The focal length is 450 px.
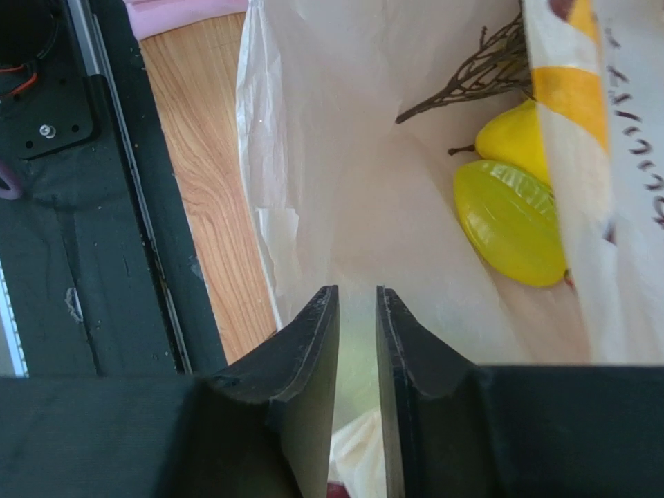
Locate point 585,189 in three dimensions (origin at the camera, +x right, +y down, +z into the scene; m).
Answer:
(0.087, -0.021, 0.147)

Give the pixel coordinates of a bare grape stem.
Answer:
(472, 68)

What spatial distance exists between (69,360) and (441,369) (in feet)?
1.197

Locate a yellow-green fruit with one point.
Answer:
(509,223)

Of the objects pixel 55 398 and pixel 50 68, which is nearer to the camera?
pixel 55 398

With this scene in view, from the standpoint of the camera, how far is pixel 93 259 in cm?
36.3

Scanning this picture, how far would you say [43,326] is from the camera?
14.34 inches

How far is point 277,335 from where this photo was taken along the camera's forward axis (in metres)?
0.103

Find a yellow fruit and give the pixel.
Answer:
[517, 140]

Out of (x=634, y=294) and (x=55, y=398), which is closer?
(x=55, y=398)

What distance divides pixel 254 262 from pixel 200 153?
97 millimetres

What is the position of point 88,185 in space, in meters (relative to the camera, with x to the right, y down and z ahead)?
(-0.194, -0.051, 0.367)

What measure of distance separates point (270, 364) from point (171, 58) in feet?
1.153

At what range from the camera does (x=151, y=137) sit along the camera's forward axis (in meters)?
0.368

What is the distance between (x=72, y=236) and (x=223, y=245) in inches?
4.86

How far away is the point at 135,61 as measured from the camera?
374 mm

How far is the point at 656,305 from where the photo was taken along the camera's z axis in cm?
13.8

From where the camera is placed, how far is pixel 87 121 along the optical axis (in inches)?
14.33

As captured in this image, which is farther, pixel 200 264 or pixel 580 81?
pixel 200 264

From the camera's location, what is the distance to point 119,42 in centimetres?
37.7
